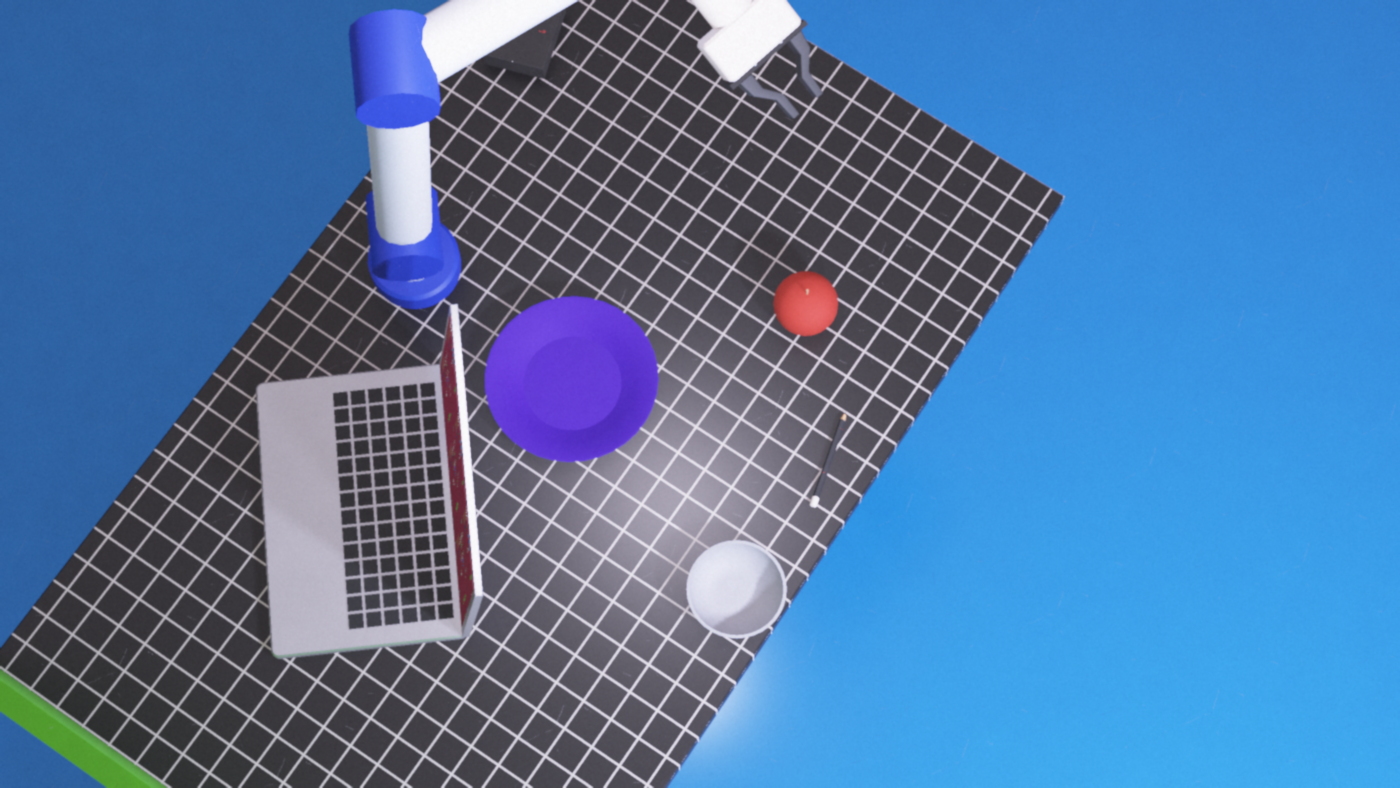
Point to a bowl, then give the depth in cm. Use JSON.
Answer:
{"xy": [736, 589], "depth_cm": 250.8}

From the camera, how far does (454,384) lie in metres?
2.398

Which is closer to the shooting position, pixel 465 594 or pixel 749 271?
pixel 465 594

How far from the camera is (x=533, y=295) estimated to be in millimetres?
2612

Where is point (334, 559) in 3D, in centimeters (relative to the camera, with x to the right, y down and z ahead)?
(-38.9, 17.6, 251.0)

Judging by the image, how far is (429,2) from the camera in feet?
11.348

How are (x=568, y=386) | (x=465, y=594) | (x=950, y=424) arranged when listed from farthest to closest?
(x=950, y=424) > (x=568, y=386) > (x=465, y=594)

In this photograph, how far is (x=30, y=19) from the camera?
345.2 cm

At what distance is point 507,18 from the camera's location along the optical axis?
2.164 meters

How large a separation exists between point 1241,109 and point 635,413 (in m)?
1.279

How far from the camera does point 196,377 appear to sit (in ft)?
10.786

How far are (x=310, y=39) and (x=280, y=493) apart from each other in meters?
1.109

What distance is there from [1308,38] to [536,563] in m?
1.568

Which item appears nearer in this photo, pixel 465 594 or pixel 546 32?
pixel 465 594

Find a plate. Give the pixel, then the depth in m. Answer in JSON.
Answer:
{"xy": [571, 379], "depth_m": 2.578}

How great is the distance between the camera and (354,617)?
2491 mm

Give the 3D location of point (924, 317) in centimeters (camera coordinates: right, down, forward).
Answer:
(24.8, -8.4, 260.3)

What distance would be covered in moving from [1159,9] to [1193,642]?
3.085 feet

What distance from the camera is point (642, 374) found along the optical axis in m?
2.568
